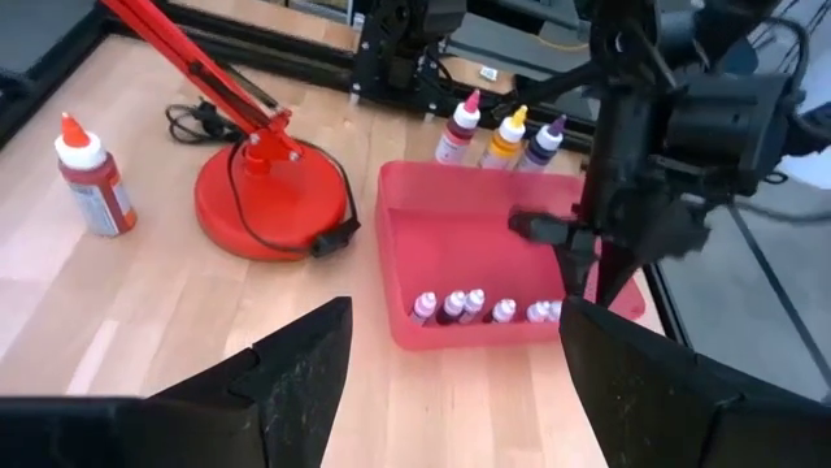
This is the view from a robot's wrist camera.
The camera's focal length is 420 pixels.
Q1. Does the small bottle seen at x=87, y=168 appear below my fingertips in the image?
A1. no

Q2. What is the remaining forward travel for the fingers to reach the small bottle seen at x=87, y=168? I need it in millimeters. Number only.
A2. 212

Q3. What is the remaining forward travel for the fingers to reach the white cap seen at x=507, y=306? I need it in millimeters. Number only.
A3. 256

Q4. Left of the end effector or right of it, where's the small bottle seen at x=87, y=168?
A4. left

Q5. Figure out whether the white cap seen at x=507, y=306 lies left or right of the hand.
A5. right

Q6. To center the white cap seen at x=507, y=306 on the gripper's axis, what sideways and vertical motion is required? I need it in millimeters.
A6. 72 right, then 141 down

